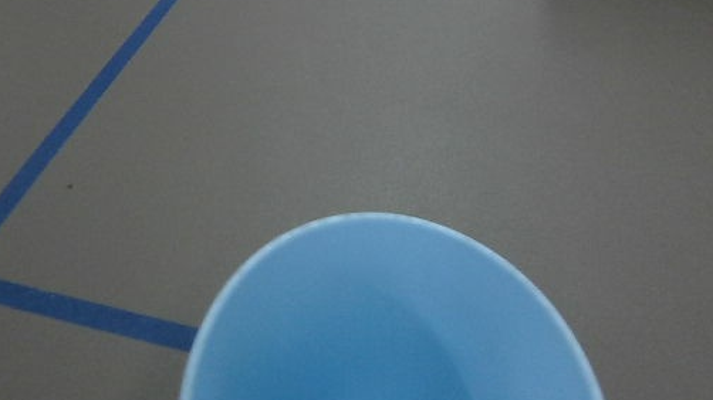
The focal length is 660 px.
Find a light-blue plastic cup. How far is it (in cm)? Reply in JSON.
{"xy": [377, 353], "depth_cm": 18.4}
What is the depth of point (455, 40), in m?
0.397
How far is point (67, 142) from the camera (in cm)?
30.8
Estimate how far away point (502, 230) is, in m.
0.286
